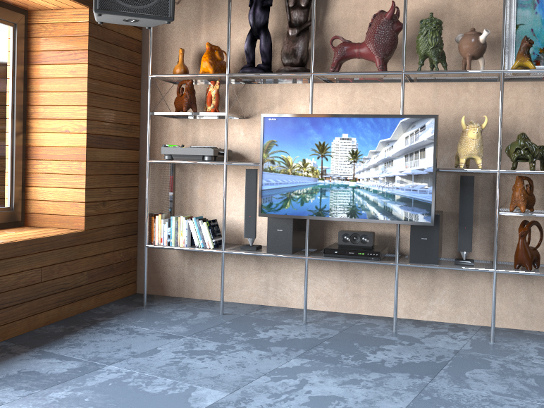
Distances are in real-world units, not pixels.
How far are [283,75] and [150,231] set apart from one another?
1.41m

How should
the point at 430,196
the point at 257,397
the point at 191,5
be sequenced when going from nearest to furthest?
the point at 257,397 → the point at 430,196 → the point at 191,5

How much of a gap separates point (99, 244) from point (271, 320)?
4.16 ft

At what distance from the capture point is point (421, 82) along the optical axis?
398cm

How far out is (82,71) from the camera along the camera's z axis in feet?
13.2

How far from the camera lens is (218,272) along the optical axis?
452 cm

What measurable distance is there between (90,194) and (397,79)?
2.14 meters

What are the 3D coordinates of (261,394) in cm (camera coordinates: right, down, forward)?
(-5, 82, 272)

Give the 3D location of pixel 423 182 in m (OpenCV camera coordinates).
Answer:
(0.87, -0.13, 3.55)

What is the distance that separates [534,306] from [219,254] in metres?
2.13

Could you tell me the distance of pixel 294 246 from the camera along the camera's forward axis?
4.00 meters

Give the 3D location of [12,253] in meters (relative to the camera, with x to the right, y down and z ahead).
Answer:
(-1.41, 0.27, 3.48)

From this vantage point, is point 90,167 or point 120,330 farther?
point 90,167

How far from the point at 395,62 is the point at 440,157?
2.27 feet

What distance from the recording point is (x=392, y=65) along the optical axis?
404 cm

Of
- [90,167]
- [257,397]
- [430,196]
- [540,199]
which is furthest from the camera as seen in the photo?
[90,167]

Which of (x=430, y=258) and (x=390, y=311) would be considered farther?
(x=390, y=311)

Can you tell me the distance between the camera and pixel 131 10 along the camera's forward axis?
11.7 feet

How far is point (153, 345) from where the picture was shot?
11.2ft

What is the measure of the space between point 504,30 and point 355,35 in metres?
1.01

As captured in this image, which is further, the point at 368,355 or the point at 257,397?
the point at 368,355

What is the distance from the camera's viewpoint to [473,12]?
386cm

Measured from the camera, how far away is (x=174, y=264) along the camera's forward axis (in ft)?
15.2
